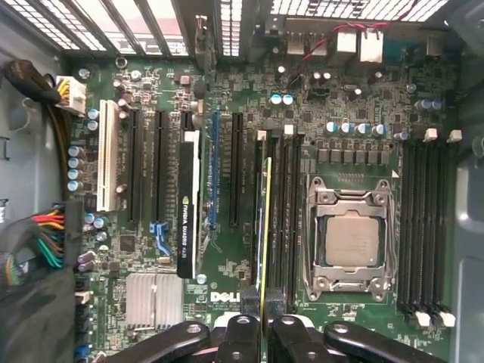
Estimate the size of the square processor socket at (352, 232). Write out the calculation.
Real span ≈ 4.4 cm
Edges: (352, 212), (352, 266)
Span in the image = 266 − 212 = 54 px
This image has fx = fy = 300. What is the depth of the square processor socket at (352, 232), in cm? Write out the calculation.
Depth = focal length × real span ÷ span in the image = 300 × 4.4 ÷ 54 = 24.4 cm
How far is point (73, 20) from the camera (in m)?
0.19
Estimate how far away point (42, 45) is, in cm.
21.5
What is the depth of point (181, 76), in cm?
24.4
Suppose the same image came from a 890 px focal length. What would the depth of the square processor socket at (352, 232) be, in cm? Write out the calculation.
Depth = focal length × real span ÷ span in the image = 890 × 4.4 ÷ 54 = 72.5 cm
